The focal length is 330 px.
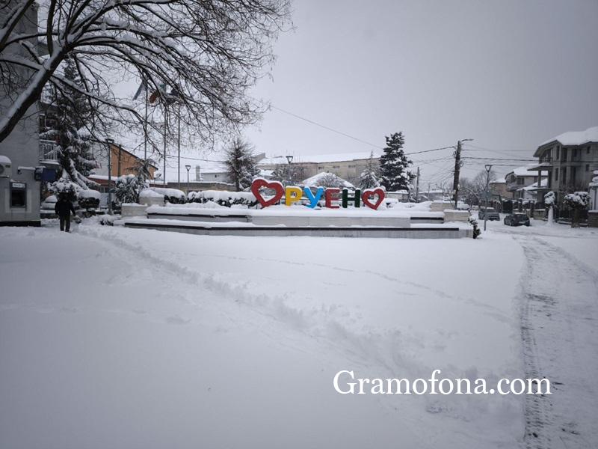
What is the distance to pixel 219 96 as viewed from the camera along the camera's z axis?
28.9 ft

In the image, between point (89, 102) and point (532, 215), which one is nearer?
point (89, 102)

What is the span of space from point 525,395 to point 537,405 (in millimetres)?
150

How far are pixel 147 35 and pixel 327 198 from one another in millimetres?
13595

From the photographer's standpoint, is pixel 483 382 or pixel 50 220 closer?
pixel 483 382

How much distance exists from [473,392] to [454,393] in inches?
8.4

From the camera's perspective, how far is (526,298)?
6812 millimetres

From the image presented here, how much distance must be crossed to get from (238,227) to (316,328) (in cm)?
1124

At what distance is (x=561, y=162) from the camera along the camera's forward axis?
148ft

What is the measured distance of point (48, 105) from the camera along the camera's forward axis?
34.9 ft

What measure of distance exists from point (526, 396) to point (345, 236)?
1276cm

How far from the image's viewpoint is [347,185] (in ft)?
177

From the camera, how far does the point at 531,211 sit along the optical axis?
151 ft

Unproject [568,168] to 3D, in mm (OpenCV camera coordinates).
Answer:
(36512, -7546, 44938)

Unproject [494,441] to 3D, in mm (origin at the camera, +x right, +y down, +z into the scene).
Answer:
(1622, 1802, 2752)

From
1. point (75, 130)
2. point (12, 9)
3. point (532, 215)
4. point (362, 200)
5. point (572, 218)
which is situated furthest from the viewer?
point (532, 215)

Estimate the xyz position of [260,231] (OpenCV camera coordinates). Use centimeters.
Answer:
(-178, 33, 1536)

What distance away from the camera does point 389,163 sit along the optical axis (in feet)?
163

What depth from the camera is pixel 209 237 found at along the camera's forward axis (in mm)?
13617

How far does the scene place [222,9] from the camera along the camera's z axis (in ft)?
25.9

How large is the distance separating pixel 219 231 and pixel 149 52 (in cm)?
839

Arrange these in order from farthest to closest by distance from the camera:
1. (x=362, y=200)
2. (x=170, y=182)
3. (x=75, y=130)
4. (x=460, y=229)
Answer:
(x=170, y=182), (x=362, y=200), (x=460, y=229), (x=75, y=130)

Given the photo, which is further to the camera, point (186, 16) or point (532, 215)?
point (532, 215)
